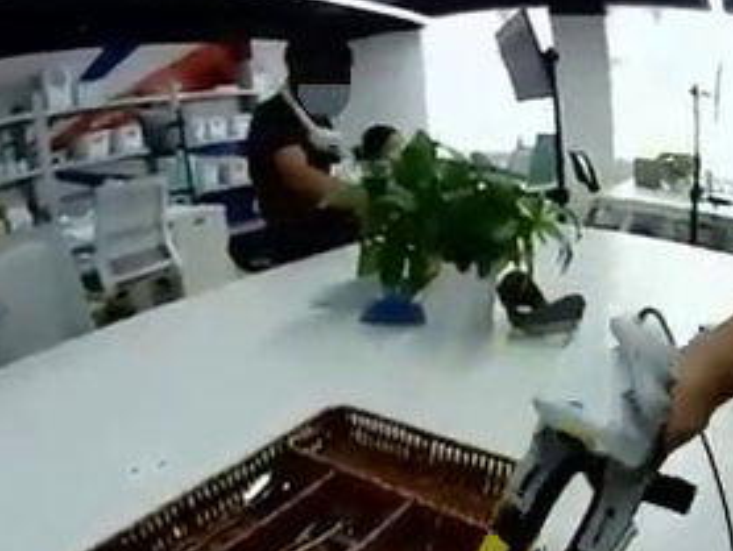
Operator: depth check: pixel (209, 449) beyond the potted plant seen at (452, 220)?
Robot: no
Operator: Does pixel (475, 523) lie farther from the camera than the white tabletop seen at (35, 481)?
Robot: no
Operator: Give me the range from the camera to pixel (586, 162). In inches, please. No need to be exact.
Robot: 138 inches
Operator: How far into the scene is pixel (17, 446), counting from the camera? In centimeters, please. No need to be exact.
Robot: 63 centimeters
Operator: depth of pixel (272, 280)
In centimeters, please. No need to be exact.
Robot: 138 centimeters
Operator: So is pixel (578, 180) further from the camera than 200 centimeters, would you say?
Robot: yes
